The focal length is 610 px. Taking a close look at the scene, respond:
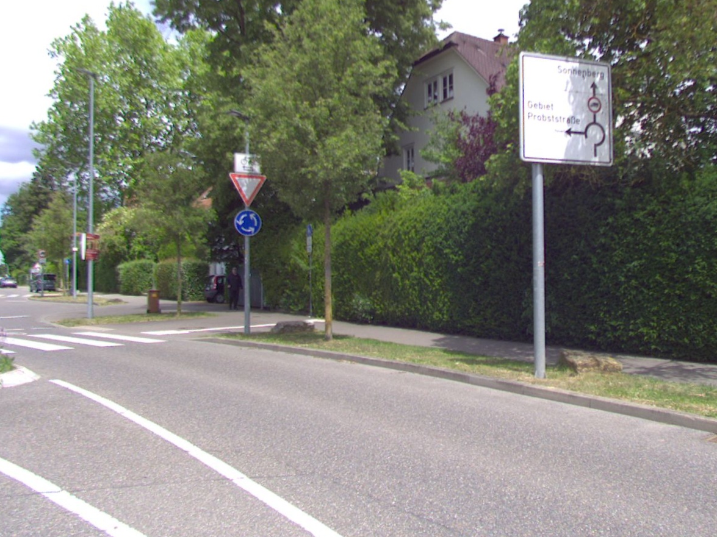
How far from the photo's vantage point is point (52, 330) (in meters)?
18.7

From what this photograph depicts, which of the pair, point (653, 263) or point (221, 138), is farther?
point (221, 138)

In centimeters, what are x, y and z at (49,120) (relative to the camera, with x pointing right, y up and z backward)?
(-2431, 1148, -5174)

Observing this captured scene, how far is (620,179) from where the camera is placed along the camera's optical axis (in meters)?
11.6

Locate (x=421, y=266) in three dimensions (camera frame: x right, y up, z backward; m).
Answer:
(1.73, 0.05, -16.23)

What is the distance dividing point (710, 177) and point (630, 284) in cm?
231

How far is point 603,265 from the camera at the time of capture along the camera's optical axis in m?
11.2

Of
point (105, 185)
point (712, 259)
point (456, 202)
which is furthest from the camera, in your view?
point (105, 185)

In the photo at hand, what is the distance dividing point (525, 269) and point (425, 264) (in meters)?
3.63

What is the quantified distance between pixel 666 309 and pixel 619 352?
4.29 feet

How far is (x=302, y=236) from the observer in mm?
22522

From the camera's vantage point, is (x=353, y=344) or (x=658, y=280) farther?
(x=353, y=344)

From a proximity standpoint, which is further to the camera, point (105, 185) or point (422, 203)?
point (105, 185)

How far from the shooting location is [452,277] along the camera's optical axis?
15.1 metres

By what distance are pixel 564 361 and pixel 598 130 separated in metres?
4.12

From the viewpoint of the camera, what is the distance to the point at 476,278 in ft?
47.0

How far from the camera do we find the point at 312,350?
1199cm

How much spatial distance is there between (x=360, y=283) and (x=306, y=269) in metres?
3.33

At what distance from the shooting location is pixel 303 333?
53.5ft

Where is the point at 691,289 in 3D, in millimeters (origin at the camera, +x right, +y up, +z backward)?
(5710, -353, -9836)

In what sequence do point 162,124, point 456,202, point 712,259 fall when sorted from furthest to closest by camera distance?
point 162,124
point 456,202
point 712,259

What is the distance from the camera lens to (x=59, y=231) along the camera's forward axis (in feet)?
140

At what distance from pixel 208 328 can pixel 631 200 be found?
41.3ft
